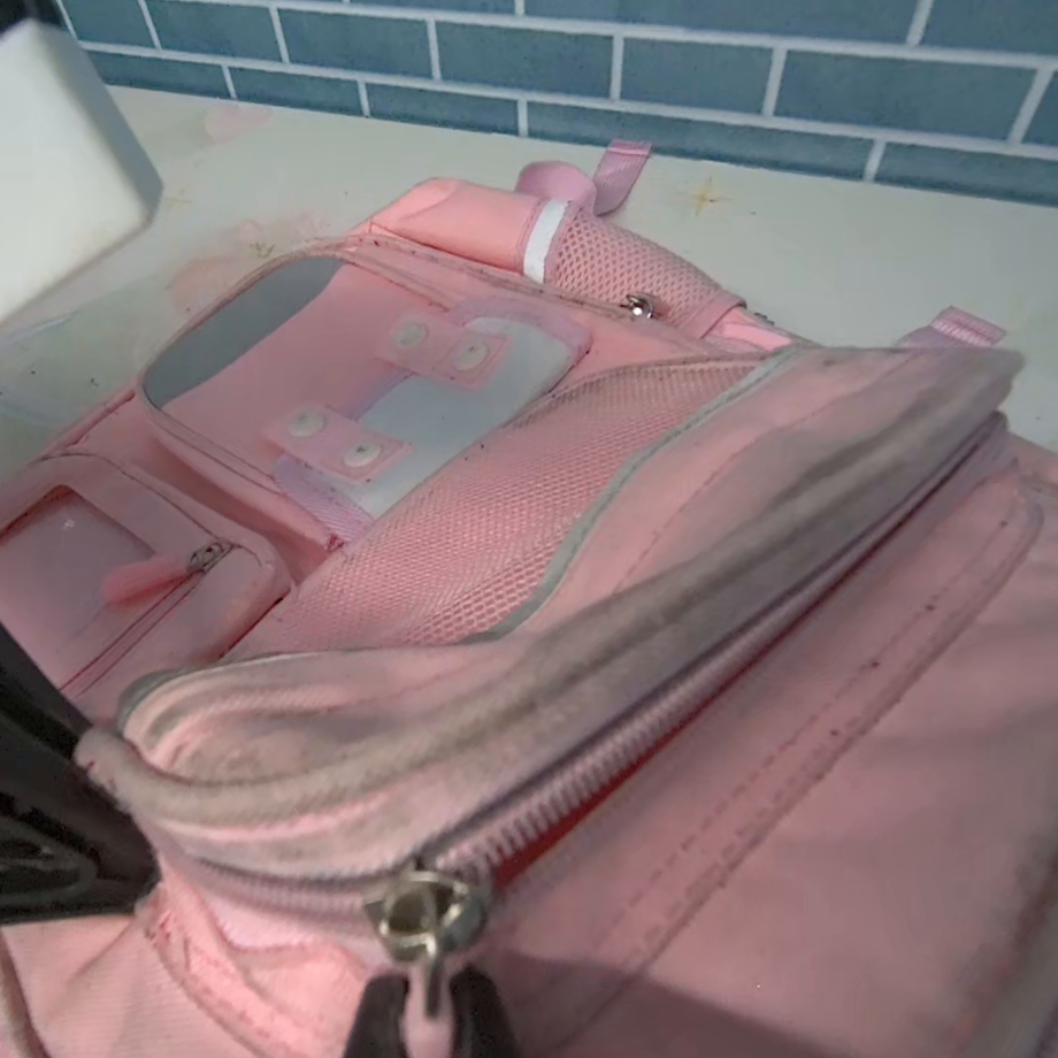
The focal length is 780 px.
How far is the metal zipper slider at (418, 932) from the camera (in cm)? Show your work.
True span ≈ 1.2 cm
Opposite edges: (365, 904), (458, 953)
Span in pixels = √((458 − 365)² + (953 − 904)²) = 105 px
Depth = focal length × true span / span in pixels = 780 × 1.2 / 105 = 8.9 cm
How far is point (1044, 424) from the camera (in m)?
0.327
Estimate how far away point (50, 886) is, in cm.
12.6
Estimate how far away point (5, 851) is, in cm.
11.8
